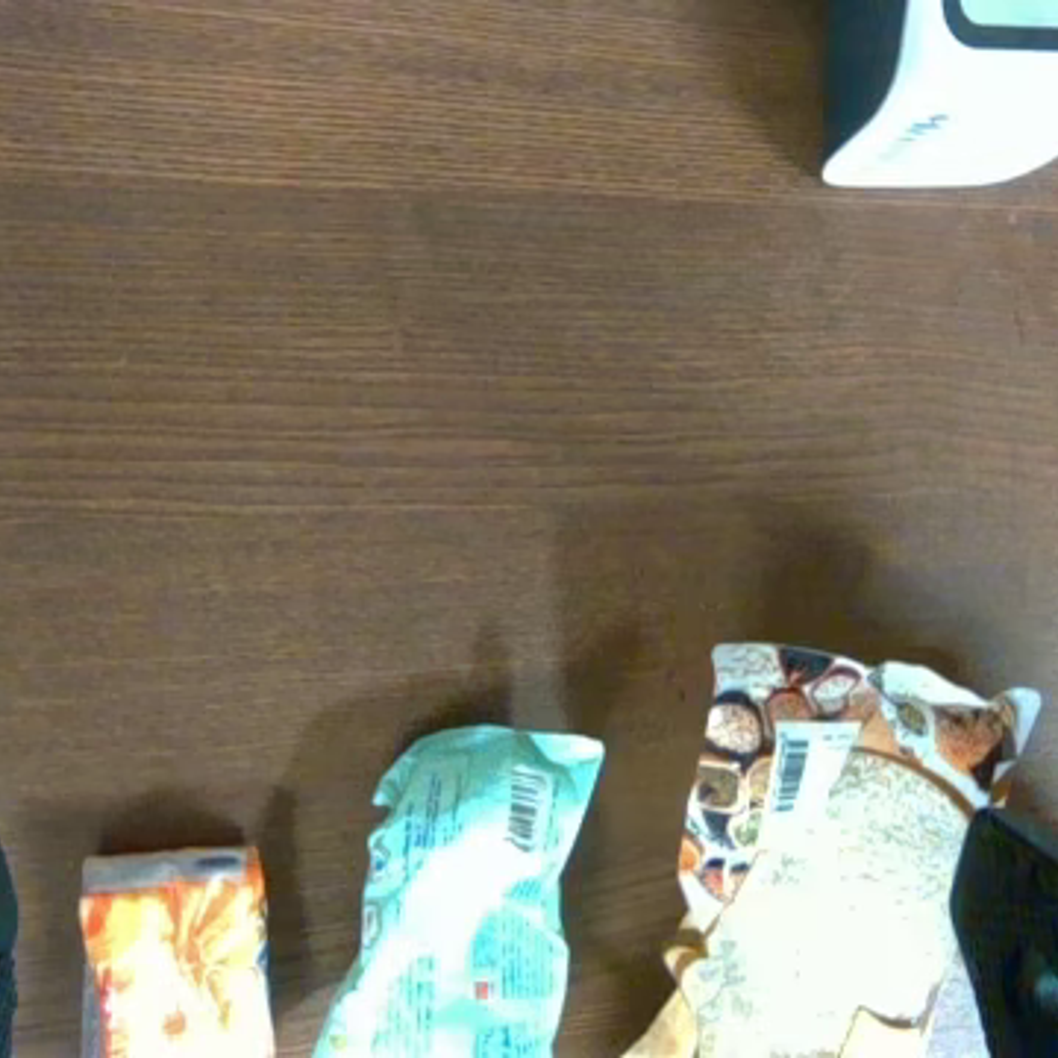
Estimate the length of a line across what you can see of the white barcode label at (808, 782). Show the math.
True span ≈ 4.1 cm
Edges: (799, 842), (819, 720)
Apparent span = sqrt((819 - 799)^2 + (842 - 720)^2) = 124 px
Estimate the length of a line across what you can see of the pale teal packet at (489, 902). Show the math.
True span ≈ 6.2 cm
Edges: (366, 882), (561, 914)
Apparent span = sqrt((561 - 366)^2 + (914 - 882)^2) = 198 px
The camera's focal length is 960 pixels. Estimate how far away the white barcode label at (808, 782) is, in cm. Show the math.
Depth = focal length * true span / apparent span = 960 * 4.1 / 124 = 31.7 cm
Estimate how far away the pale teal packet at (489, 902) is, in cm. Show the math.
Depth = focal length * true span / apparent span = 960 * 6.2 / 198 = 30.1 cm
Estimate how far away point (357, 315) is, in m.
0.31
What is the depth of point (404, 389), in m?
0.31
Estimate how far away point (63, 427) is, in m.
0.29
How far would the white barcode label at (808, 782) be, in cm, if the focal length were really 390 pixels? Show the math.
Depth = focal length * true span / apparent span = 390 * 4.1 / 124 = 12.9 cm
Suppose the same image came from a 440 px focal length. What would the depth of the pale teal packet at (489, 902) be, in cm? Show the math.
Depth = focal length * true span / apparent span = 440 * 6.2 / 198 = 13.8 cm
